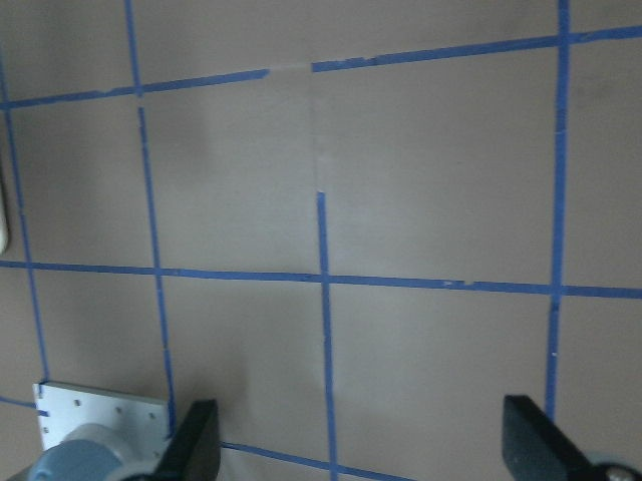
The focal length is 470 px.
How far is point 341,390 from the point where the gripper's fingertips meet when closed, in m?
0.433

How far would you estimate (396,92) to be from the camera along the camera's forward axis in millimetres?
492

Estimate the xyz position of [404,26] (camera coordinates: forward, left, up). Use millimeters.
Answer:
(478, -84, 220)

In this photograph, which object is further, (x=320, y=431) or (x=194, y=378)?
(x=194, y=378)

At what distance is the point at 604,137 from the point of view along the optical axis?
1.428 ft

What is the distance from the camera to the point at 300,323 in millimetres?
577

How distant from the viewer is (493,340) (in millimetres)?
502

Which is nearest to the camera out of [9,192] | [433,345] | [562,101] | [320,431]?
[562,101]

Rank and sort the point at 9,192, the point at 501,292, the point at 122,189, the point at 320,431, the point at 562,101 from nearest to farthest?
the point at 562,101, the point at 501,292, the point at 320,431, the point at 122,189, the point at 9,192

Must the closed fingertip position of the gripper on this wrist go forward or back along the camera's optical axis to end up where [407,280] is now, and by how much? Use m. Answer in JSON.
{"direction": "forward", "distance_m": 0.362}

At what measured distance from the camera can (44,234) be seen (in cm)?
69.9

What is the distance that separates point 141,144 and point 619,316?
0.586 meters

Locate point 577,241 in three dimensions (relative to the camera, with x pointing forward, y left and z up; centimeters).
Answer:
(45.8, -25.0, 0.0)

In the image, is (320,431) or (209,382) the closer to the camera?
(320,431)

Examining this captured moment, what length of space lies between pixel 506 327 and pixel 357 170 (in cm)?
23.2

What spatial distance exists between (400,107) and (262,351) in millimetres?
344

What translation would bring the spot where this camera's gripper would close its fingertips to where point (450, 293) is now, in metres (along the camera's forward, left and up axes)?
(0.348, -0.127, 0.000)

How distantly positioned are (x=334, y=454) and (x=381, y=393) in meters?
0.111

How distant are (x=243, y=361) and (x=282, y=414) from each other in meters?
0.086

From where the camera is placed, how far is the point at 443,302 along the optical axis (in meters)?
0.513

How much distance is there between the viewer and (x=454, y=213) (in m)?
0.493

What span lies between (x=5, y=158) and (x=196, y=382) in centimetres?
44.3

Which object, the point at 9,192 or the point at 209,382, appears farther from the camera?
the point at 9,192

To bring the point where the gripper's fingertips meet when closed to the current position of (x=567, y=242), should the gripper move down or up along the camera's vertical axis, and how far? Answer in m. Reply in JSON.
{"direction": "up", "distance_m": 0.056}

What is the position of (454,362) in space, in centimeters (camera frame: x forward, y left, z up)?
(52.0, -14.7, -13.6)

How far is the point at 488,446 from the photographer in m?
0.523

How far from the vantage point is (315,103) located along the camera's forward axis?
523 mm
